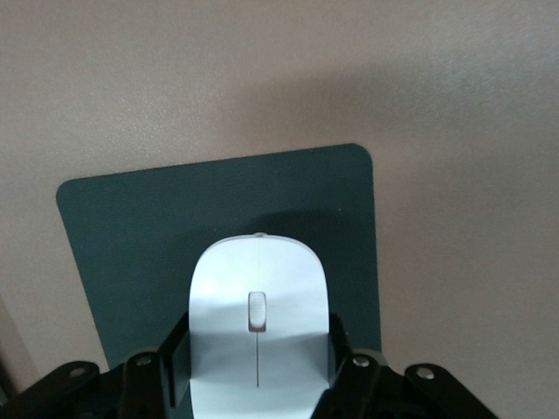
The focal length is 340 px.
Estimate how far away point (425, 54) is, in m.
0.157
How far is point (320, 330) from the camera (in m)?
0.130
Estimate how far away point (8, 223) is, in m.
0.178
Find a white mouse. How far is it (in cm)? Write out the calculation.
Pixel: (258, 305)
Edge pixels: (189, 326), (327, 326)
Size in pixels = 327 - 189 = 138 px
True size ≈ 5.4 cm
Distance = focal length × true size / size in pixels = 340 × 5.4 / 138 = 13.3 cm
